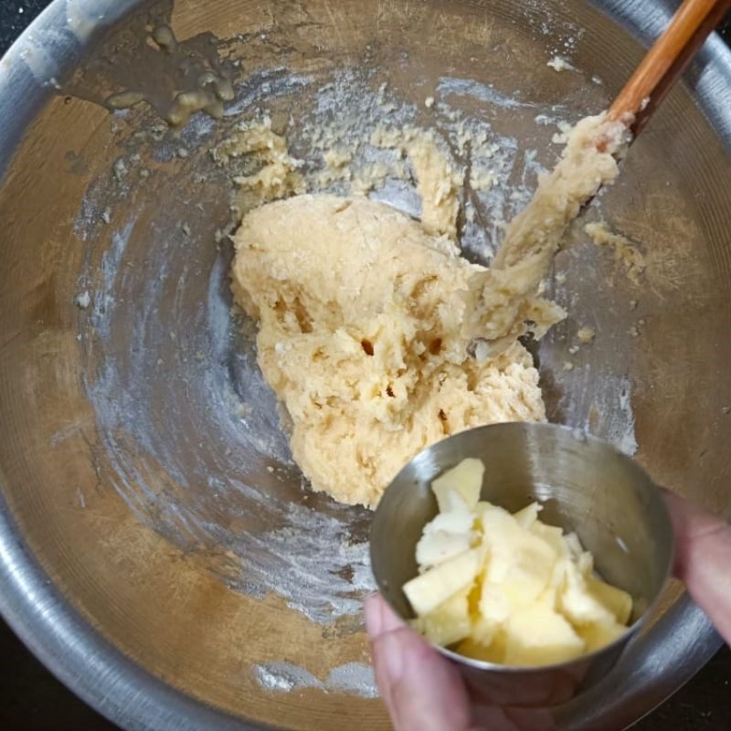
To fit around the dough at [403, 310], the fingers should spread 12.1 cm.
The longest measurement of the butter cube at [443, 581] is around 2.0 cm.
